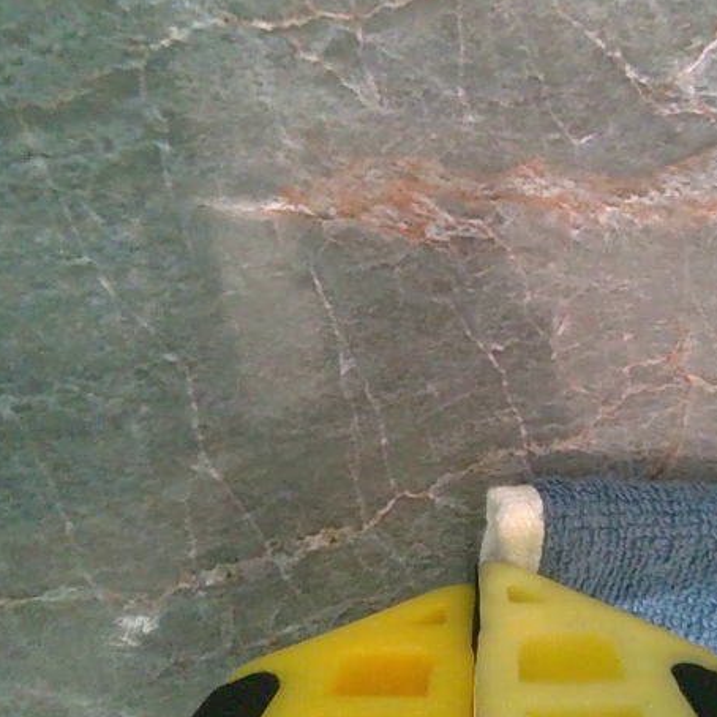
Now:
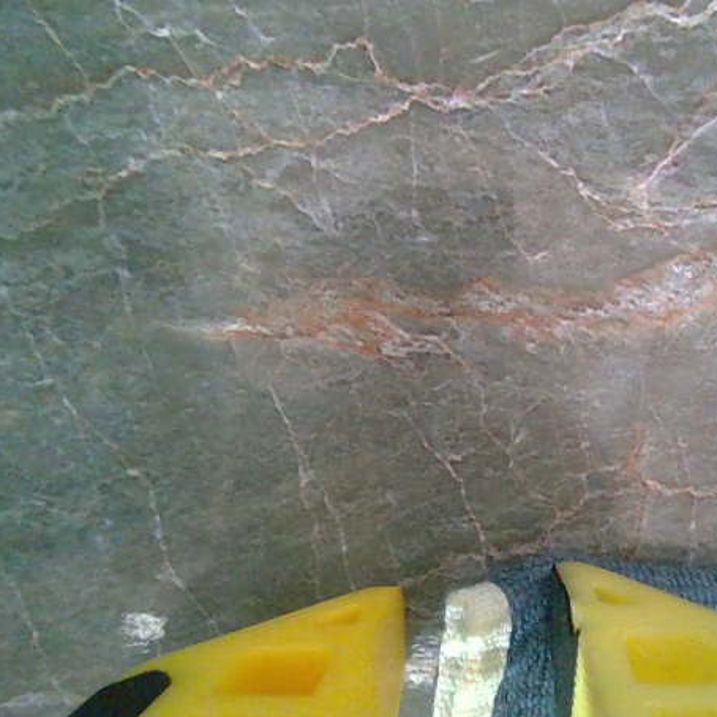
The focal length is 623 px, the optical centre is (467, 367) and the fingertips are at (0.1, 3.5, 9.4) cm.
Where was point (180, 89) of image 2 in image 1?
out of view
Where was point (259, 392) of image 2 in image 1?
[300, 275]
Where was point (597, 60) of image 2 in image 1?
out of view
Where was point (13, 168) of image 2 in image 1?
[53, 33]
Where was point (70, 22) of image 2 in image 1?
out of view
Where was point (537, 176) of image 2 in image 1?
[584, 56]
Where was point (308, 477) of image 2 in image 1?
[349, 365]
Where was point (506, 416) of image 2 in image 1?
[549, 305]
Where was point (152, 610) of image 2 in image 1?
[188, 502]
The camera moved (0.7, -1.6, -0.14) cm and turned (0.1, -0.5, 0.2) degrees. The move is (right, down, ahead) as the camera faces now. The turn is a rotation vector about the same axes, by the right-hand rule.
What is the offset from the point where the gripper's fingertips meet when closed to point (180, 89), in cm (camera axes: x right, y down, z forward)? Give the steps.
In image 1: out of view, so can't triangulate
Estimated depth ≈ 8.0 cm
Right of the camera = (x - centre x) * depth / focal length = (180 - 467) * 8.0 / 623 = -3.7 cm
Down from the camera = (y - centre y) * depth / focal length = (89 - 367) * 8.0 / 623 = -3.6 cm
From the fingertips = (right, down, depth) - fingertips = (-3.7, -3.6, 8.0) - (0.1, 3.5, 9.4) = (-3.8, -7.1, -1.4) cm
Is that point where the fingertips would close? no
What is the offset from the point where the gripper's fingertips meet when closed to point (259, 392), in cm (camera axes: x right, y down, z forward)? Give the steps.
In image 1: (300, 275)
Lens distortion: small
Corrected for the turn = (300, 275) rotated by (-0.1, 0.5, -0.2) degrees = (306, 277)
Shift in y = 277 - 392 = -115 px
Pixels from centre = 277 - 367 = -90 px
Depth = (focal length * move down - pixels from centre * move ahead) / shift = (623 * (-1.6) - (-90) * (-0.14)) / (-115) = (-996.8 - 12.6) / (-115) = -1009.4 / (-115) = 8.8 cm
Right of the camera = (x - centre x) * depth / focal length = (259 - 467) * 8.8 / 623 = -2.9 cm
Down from the camera = (y - centre y) * depth / focal length = (392 - 367) * 8.8 / 623 = 0.4 cm
From the fingertips = (right, down, depth) - fingertips = (-2.9, 0.4, 8.8) - (0.1, 3.5, 9.4) = (-3.0, -3.1, -0.6) cm
Is that point where the fingertips would close? no
